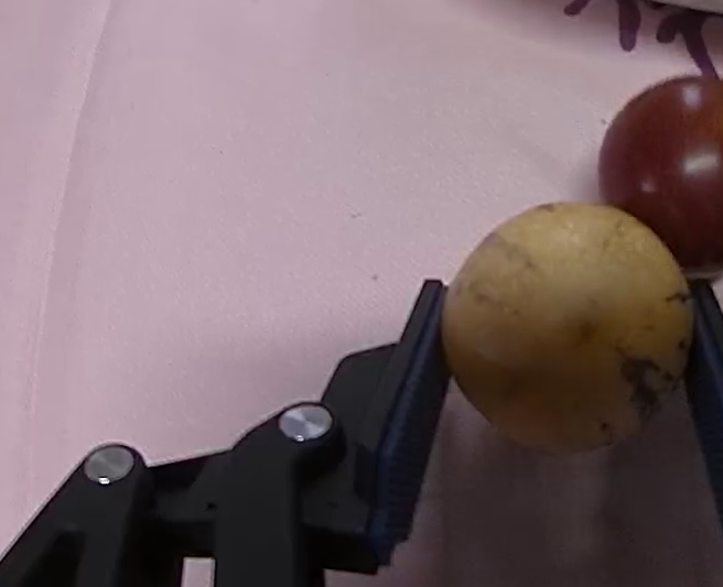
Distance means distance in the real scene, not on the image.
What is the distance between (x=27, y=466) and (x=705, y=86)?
180mm

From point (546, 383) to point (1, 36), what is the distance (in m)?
0.229

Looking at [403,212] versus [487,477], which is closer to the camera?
[487,477]

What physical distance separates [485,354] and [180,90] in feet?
0.417

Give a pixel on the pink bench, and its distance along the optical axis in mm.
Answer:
(144,108), 186 mm

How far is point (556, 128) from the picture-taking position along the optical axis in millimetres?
152

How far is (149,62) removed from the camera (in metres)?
0.193

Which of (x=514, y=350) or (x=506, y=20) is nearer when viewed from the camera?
(x=514, y=350)

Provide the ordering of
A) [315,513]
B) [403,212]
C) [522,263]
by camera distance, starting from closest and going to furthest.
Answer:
[315,513], [522,263], [403,212]

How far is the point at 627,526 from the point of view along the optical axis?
120mm

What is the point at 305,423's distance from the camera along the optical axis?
8.9 centimetres

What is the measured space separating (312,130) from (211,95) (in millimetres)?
35

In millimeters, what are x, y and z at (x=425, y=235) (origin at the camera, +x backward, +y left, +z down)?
(-152, -15, -13)

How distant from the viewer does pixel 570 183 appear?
0.481 ft

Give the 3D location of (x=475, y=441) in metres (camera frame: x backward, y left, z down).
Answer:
(-0.134, -0.021, 0.030)

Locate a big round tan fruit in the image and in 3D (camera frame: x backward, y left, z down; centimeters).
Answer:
(565, 326), at (-9.6, -2.9, 0.5)

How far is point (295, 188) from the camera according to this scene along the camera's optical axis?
165mm

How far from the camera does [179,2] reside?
0.200 meters

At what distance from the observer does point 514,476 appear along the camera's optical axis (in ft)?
0.426
